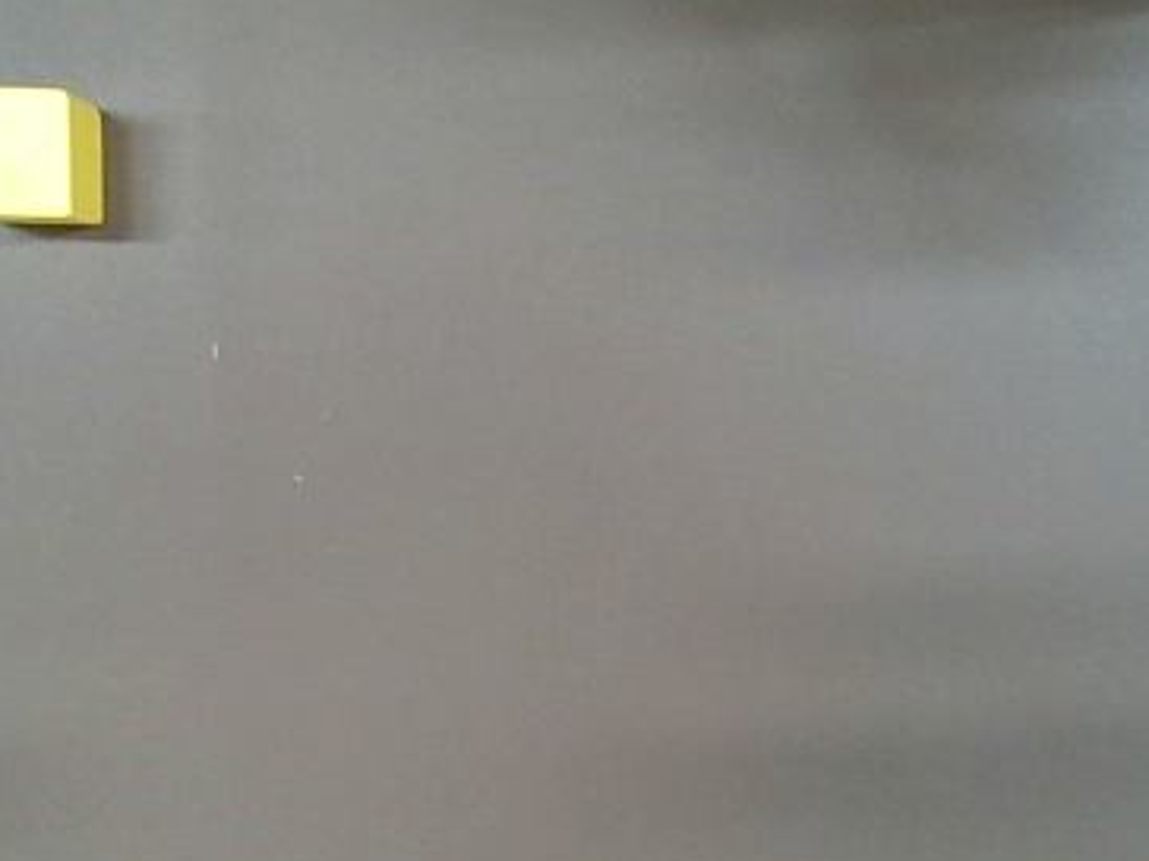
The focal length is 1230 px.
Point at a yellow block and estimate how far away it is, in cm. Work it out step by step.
Position in the image: (23, 143)
Edges: (25, 86), (25, 222)
Size in pixels = 222 - 86 = 136 px
Actual size ~ 5.3 cm
Distance from the camera = focal length * actual size / size in pixels = 1230 * 5.3 / 136 = 47.9 cm
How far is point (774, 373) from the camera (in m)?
0.545
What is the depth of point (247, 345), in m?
0.547
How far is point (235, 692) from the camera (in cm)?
57.7
